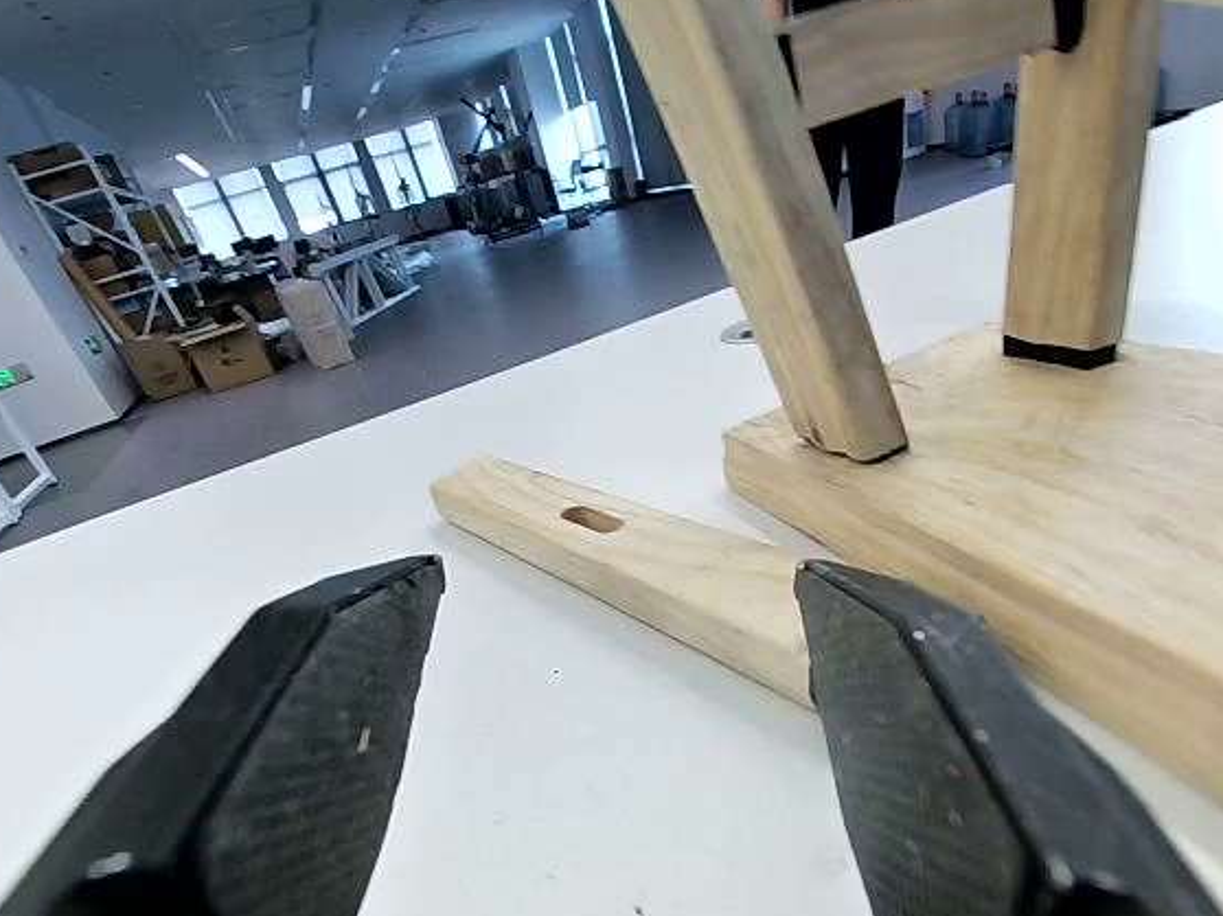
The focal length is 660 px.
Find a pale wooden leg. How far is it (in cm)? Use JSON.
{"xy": [709, 55], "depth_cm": 15.5}
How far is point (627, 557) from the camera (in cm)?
20.7
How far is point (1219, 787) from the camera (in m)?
0.127
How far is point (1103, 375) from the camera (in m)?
0.224
